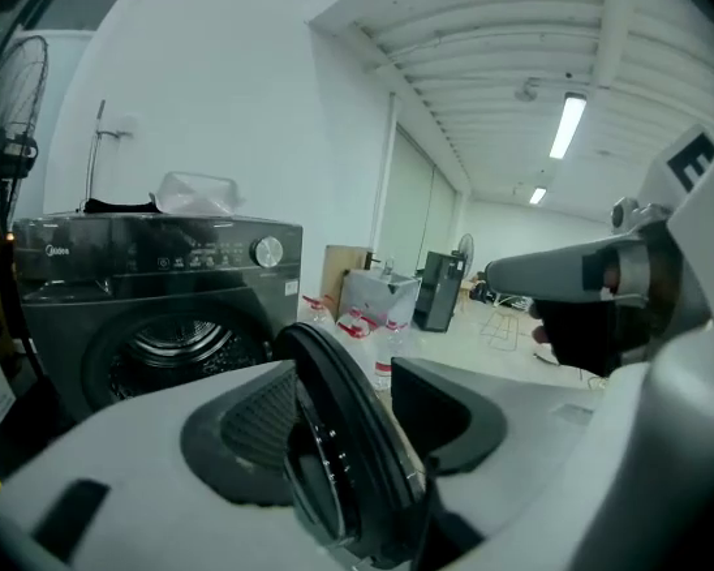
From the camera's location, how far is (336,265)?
158.0cm

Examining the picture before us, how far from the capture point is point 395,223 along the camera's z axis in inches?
95.96

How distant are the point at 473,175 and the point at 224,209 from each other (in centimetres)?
487.2

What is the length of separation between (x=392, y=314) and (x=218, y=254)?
4.228ft

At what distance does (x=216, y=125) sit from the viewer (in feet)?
2.08

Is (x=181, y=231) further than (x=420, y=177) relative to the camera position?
No

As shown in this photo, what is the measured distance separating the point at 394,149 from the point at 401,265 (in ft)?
5.36

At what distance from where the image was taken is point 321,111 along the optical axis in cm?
101.6

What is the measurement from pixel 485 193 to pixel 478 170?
1.66m

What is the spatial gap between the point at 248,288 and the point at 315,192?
42.70 inches

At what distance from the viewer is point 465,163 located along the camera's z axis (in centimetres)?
315.0

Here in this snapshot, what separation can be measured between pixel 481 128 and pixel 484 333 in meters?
2.87

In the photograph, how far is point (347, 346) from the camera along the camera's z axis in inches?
34.13

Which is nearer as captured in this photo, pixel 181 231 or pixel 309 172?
pixel 181 231

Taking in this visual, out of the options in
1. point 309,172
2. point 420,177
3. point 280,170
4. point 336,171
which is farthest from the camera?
point 420,177

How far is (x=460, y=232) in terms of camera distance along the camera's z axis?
4.89m

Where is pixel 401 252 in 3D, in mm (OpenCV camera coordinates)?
(665, -483, 2836)

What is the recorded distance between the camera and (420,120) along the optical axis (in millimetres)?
1900

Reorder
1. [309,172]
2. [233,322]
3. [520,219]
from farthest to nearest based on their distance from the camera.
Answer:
[520,219], [309,172], [233,322]

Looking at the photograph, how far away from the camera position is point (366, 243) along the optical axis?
184.7cm

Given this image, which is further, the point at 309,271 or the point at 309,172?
the point at 309,271

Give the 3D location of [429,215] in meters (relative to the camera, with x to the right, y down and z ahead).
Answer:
(1.304, -1.222, 3.286)

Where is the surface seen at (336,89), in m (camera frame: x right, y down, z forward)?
(-0.118, -1.417, 1.022)
